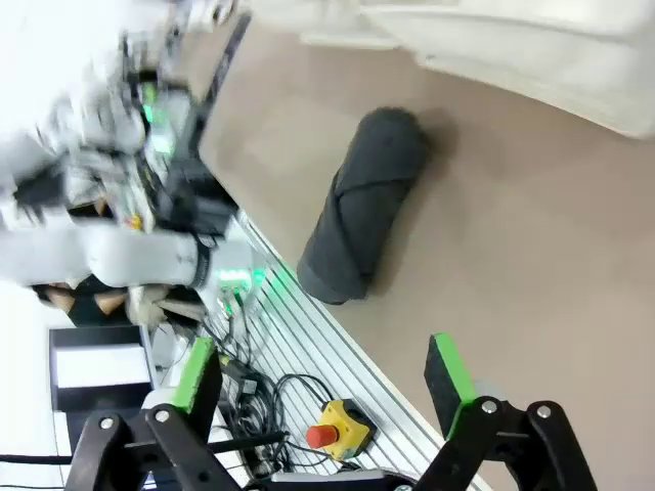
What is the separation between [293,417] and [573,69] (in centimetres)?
74.9

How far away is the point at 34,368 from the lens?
2089 millimetres

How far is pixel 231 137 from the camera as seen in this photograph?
0.769m

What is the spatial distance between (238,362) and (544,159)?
81.4cm

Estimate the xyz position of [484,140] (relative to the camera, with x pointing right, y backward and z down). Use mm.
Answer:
(150, -324, -107)

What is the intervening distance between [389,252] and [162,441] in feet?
1.128

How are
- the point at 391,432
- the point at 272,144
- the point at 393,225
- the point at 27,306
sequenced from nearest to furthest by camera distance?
the point at 393,225 < the point at 391,432 < the point at 272,144 < the point at 27,306

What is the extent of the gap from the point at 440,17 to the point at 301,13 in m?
0.248

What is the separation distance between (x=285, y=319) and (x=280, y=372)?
12.0 centimetres

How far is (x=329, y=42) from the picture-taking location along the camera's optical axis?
1.701 ft

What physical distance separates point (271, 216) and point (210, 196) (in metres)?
1.609

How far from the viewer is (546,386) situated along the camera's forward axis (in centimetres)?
25.4

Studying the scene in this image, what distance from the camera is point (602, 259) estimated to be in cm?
23.2

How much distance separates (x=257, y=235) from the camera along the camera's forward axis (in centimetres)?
91.6

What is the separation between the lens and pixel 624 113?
0.199 m

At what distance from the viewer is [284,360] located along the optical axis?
0.776m

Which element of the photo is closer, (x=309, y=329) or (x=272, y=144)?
(x=272, y=144)

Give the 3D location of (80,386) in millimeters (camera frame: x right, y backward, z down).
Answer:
(-745, -888, 401)

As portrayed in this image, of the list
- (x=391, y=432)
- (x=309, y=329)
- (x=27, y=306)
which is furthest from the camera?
(x=27, y=306)

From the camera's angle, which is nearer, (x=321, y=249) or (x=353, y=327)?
(x=321, y=249)

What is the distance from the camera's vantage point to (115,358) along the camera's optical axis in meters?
1.011

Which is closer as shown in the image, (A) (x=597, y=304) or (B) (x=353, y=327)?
(A) (x=597, y=304)

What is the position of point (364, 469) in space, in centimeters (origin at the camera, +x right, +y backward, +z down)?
(6.2, -55.7, 37.0)
